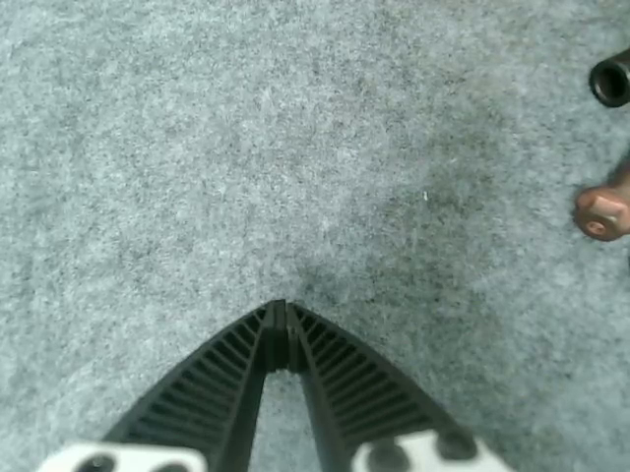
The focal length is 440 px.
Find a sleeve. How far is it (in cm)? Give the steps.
Location: (610, 82)
Opposite edges: (609, 58), (609, 106)
Apparent size = 106 − 58 = 48 px
True size ≈ 1.7 cm
Distance from the camera = focal length × true size ÷ apparent size = 440 × 1.7 ÷ 48 = 15.6 cm
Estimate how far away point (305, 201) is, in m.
0.166
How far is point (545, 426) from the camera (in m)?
0.142
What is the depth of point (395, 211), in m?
0.163
